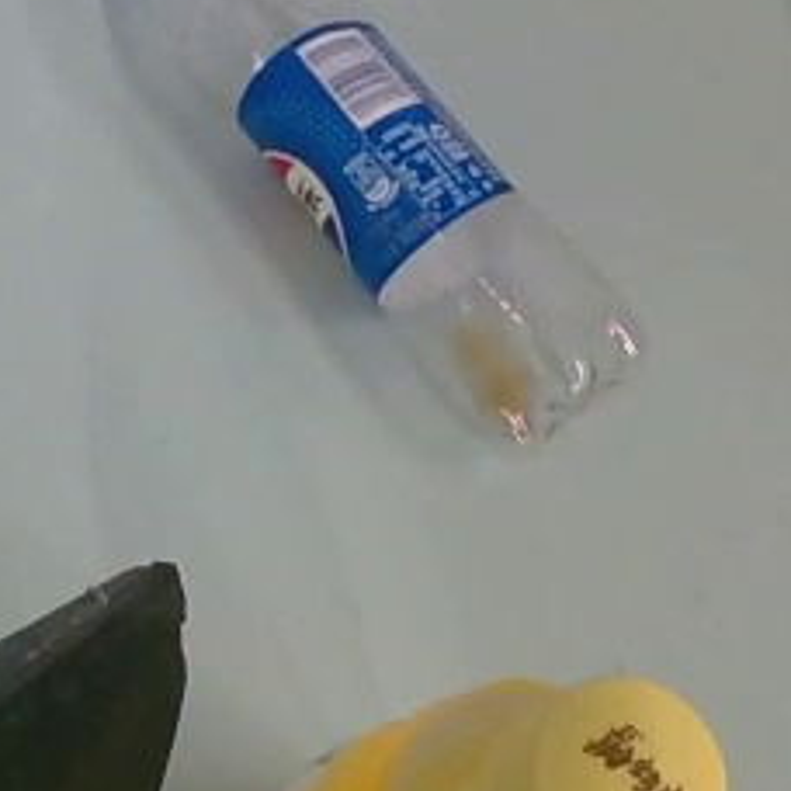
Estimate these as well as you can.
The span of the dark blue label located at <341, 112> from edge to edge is 5 cm.
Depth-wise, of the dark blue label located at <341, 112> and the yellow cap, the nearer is the yellow cap.
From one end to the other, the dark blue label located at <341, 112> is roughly 7 cm.
